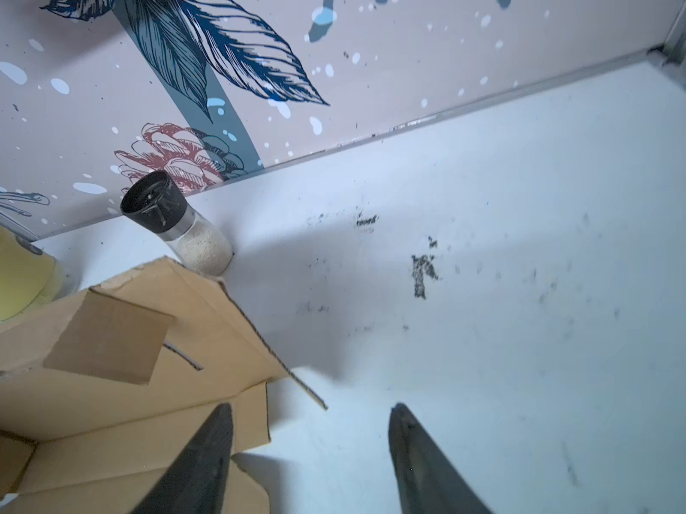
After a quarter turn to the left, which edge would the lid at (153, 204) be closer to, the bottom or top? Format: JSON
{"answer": "bottom"}

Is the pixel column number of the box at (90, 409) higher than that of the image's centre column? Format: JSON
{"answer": "no"}

